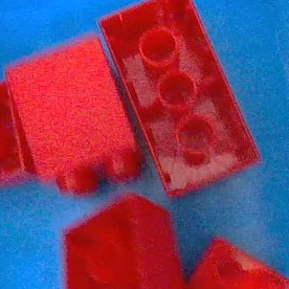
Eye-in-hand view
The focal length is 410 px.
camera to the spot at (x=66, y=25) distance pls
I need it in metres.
about 0.165 metres

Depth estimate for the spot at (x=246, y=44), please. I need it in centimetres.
about 15.7 centimetres

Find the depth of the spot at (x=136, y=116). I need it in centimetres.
about 14.8 centimetres

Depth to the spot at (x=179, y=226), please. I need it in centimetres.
about 14.8 centimetres

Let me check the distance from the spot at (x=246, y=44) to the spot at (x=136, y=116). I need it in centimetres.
about 5.0 centimetres

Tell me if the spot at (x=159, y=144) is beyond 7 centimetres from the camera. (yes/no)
yes

